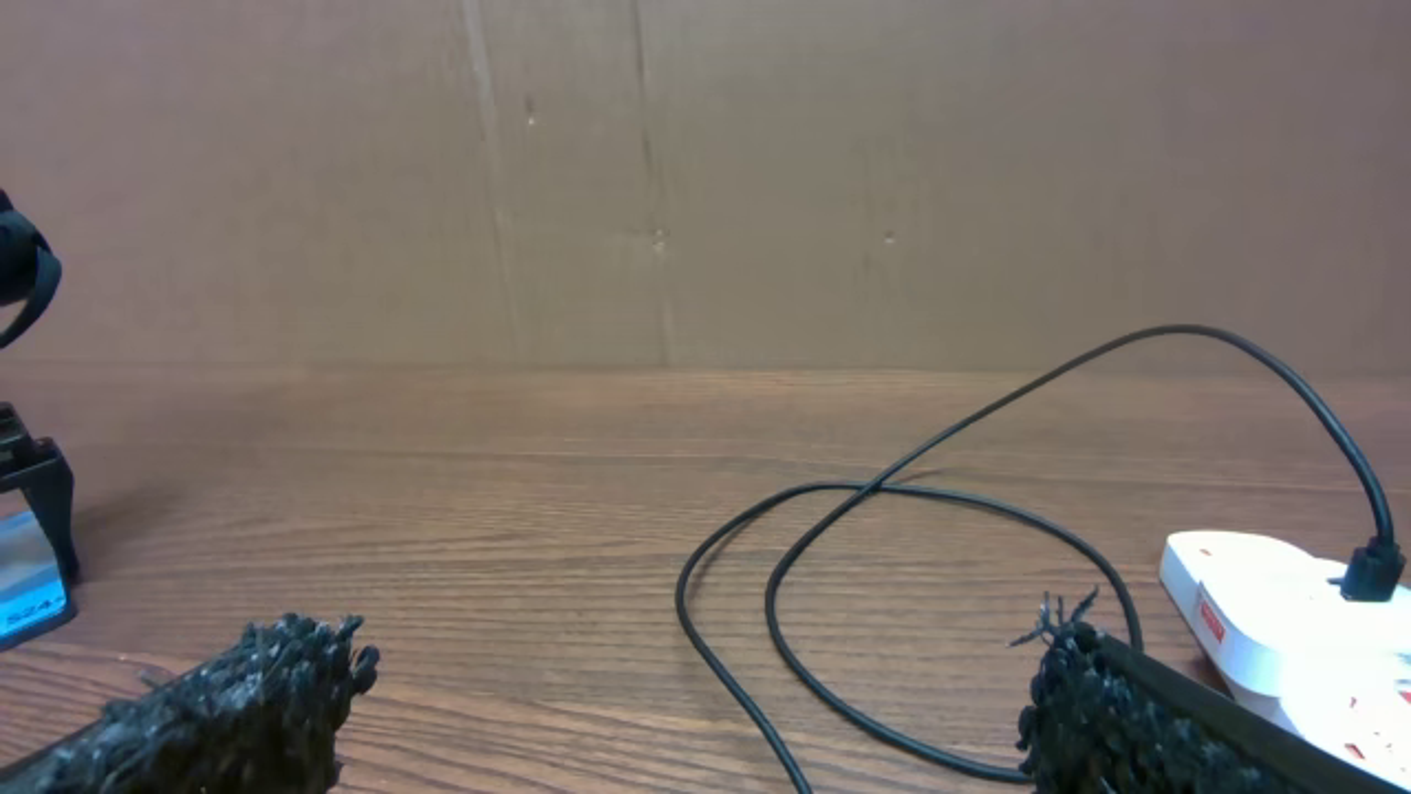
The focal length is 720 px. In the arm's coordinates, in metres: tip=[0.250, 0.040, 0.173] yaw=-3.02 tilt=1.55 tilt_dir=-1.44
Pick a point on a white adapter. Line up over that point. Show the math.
White adapter: pixel (1306, 649)
Going straight down, the gripper lands: below the picture
Offset right in the picture ≈ 0.211 m
Offset up in the picture ≈ 0.123 m
Picture right, in the arm's axes = (cos(yaw), sin(yaw)) = (cos(-3.02), sin(-3.02)) = (-0.993, -0.121)
Picture up, in the arm's axes = (-sin(yaw), cos(yaw)) = (0.121, -0.993)
Move = offset right * picture right + offset up * picture up = 0.211 * (-0.993, -0.121) + 0.123 * (0.121, -0.993) = (-0.195, -0.148) m
Target = tip + move = (0.250, 0.040) + (-0.195, -0.148) = (0.055, -0.108) m
Distance to move = sqrt((-0.195)^2 + (-0.148)^2) = 0.245 m
Already lined up (within 0.02 m)? 0.245 >= 0.02, so no
